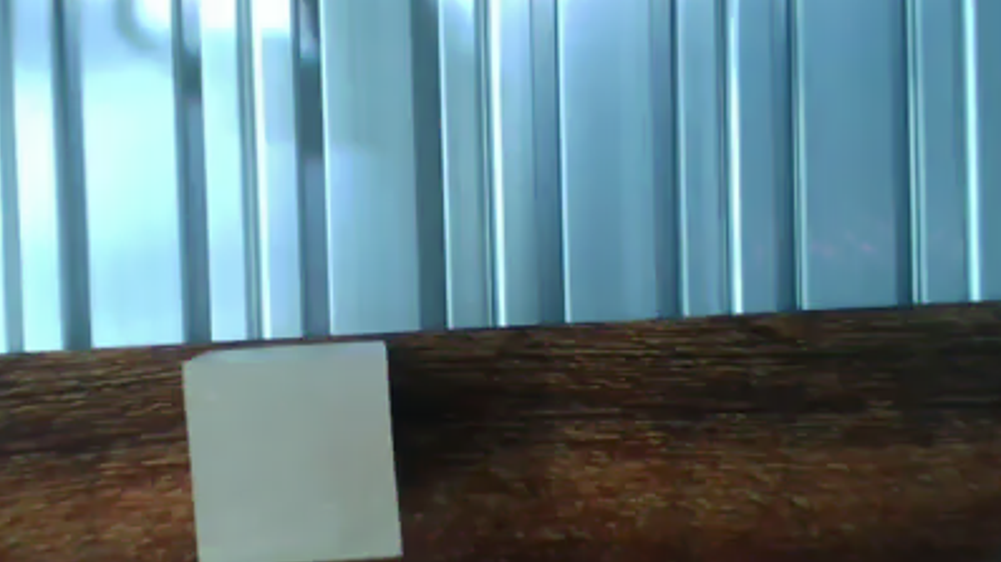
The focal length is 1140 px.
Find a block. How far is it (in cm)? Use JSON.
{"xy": [288, 422], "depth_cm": 31.8}
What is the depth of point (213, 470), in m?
0.319
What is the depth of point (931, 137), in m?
0.380
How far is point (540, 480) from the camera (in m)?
0.378
